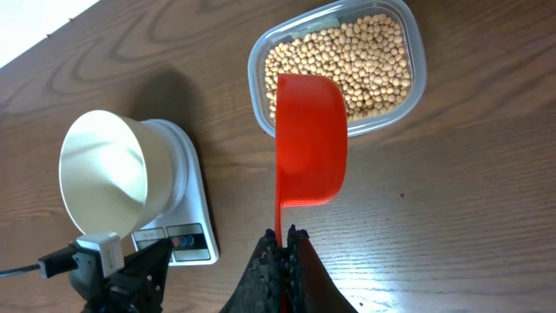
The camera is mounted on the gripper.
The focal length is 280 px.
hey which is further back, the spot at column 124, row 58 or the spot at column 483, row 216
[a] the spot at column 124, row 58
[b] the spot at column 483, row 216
a
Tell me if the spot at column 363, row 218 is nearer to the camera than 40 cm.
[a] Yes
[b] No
a
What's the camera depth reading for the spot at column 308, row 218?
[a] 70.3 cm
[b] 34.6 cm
b
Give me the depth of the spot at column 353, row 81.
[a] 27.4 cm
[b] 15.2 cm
a
